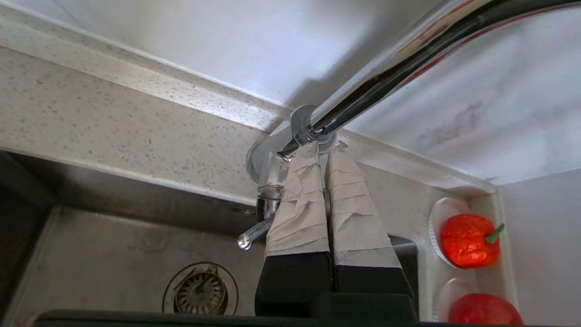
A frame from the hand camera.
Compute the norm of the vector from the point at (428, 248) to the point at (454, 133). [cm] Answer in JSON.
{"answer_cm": 17.6}
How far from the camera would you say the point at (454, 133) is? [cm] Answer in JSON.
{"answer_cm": 33.1}
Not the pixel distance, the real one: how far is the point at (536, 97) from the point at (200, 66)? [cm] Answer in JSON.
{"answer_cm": 30.6}
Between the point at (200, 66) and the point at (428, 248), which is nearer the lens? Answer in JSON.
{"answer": "point at (200, 66)"}
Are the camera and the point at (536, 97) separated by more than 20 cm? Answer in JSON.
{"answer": true}
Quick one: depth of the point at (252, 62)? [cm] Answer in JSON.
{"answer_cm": 26.8}
